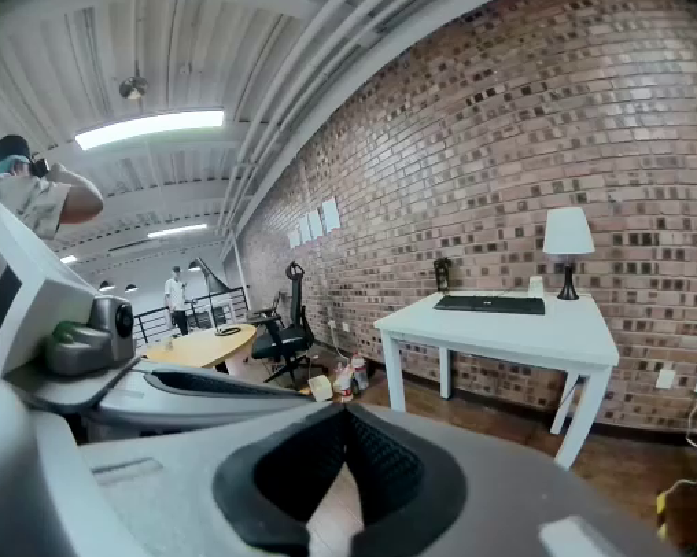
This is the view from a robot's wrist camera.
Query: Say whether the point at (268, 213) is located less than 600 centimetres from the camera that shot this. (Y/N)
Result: Y
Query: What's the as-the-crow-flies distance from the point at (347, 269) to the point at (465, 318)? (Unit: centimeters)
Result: About 131 centimetres, straight-line.
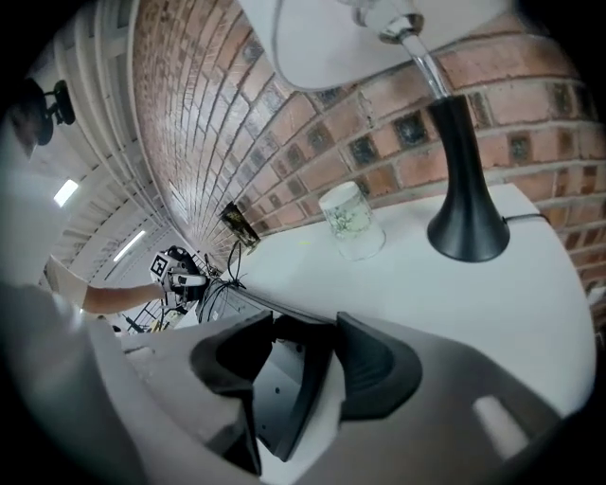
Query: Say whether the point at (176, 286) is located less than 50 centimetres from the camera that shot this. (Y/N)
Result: Y
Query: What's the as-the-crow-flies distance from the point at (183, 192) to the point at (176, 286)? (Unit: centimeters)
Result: About 107 centimetres, straight-line.
